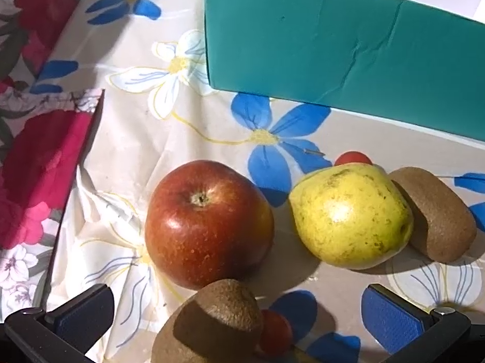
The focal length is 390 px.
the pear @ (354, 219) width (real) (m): 0.060
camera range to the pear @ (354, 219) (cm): 18.8
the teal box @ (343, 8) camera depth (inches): 8.6
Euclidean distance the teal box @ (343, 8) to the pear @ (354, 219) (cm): 13.5
